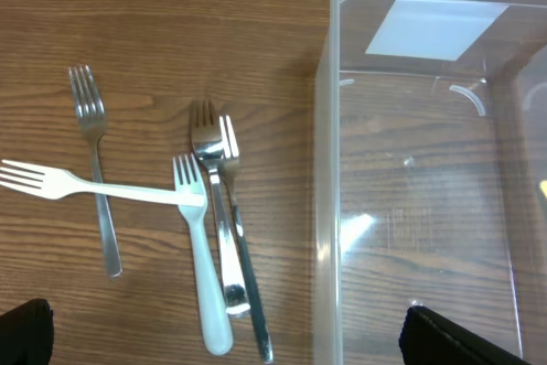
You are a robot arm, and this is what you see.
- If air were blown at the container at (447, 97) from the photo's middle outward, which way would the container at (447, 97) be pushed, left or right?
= right
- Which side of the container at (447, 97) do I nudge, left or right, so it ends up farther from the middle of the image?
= left
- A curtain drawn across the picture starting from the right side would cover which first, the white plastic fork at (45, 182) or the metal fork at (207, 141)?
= the metal fork
